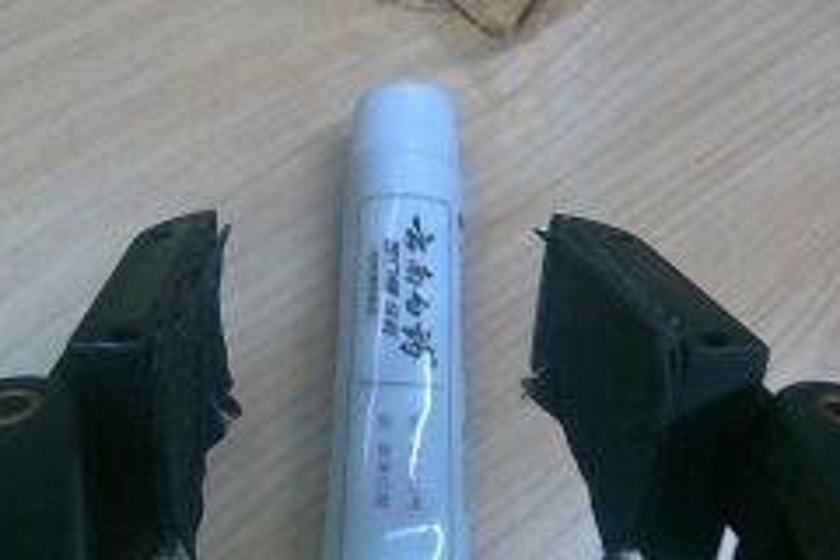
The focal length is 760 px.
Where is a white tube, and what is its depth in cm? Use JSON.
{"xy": [397, 558], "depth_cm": 15.7}
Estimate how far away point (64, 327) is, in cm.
20.1
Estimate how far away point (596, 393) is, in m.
0.09
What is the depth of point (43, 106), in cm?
22.5
